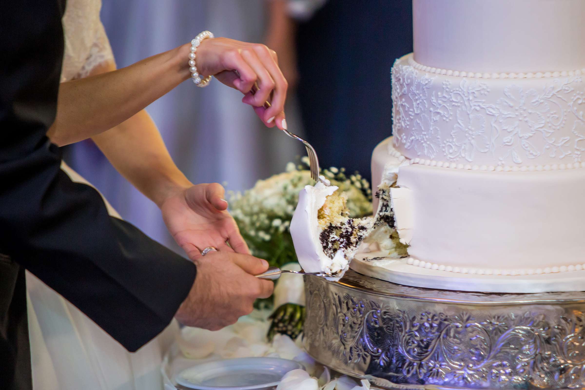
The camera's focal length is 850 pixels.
- depth to the cut slice of cake: 103 cm
- the silver fork at column 307, row 144 distance to camera: 100 cm
- object length the pearl bracelet: 6 cm
